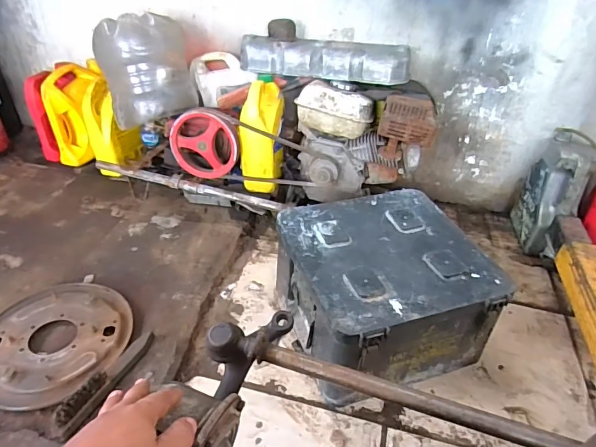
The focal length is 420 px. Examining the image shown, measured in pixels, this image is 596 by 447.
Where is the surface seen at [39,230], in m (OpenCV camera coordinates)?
(-0.697, 0.018, 1.142)

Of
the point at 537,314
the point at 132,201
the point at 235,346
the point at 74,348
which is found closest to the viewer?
the point at 235,346

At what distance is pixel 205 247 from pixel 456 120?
782mm

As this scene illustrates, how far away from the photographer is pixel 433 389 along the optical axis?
0.870 m

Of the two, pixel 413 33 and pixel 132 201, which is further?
pixel 132 201

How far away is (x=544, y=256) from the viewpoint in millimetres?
1107

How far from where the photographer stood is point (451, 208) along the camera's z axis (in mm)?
1354

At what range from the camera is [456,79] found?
1132 mm

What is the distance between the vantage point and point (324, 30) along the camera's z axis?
1132 millimetres

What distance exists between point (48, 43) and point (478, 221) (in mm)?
1418

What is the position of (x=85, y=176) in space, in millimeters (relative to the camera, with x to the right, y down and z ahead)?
(-663, -147, 1322)

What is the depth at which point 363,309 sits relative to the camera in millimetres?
728

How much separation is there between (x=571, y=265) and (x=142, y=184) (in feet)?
3.597

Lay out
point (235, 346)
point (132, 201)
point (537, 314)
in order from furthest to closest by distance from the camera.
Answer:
point (132, 201) → point (537, 314) → point (235, 346)

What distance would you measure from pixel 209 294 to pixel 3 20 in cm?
106.3

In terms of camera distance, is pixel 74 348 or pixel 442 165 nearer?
pixel 74 348

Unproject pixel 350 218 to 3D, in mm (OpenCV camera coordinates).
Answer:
(114, -10, 927)

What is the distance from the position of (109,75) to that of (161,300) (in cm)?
59.6

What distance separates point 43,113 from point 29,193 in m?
0.238

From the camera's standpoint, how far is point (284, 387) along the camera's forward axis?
0.843 m

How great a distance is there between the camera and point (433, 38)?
3.529 ft

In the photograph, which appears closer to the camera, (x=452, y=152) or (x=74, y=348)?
(x=74, y=348)

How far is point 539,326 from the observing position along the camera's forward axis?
39.43 inches
